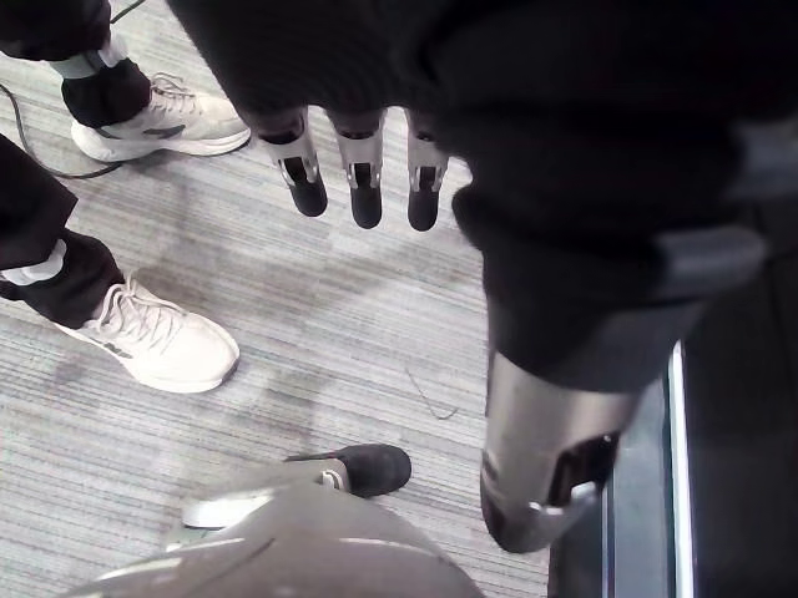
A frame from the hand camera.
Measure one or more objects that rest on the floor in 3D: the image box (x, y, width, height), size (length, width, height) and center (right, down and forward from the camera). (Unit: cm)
1. white sneaker: [57, 278, 182, 116]; [17.9, 9.9, 9.5]; [-30.7, 5.8, 49.8] cm

